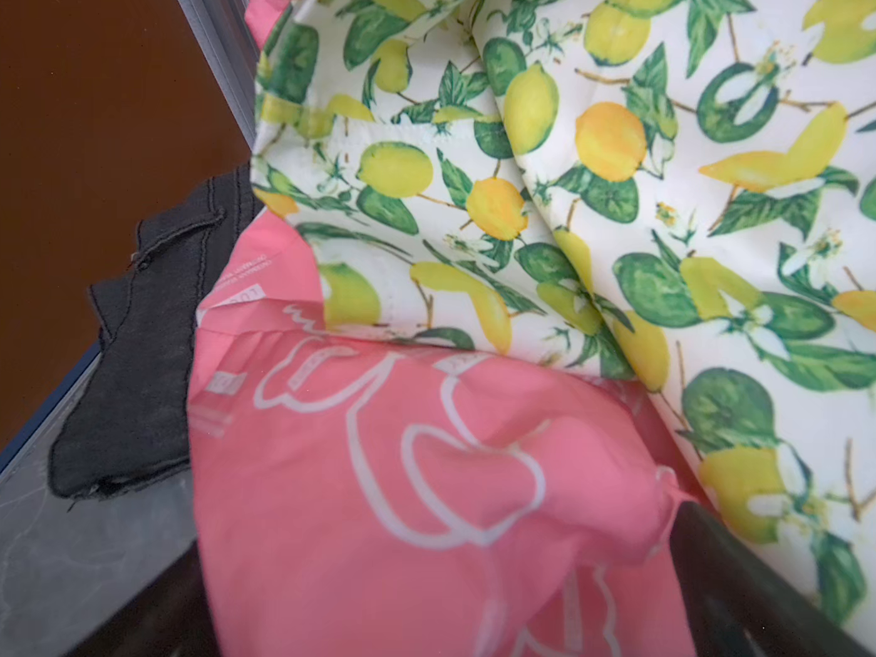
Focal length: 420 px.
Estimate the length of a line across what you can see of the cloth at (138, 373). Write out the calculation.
Physical size ≈ 16.5 cm
Edge pixels: (104, 496), (190, 194)
Size in the image = √((190 - 104)² + (496 - 194)²) = 314 px
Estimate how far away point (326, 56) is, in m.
0.110
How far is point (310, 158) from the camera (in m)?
0.118
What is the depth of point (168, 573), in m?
0.073
